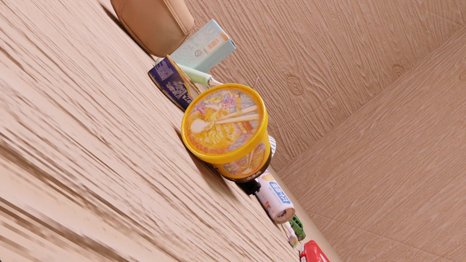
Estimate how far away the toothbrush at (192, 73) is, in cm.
70.7
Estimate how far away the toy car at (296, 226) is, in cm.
84.8
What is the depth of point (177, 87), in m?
0.624
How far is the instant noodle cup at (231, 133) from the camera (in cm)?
48.6
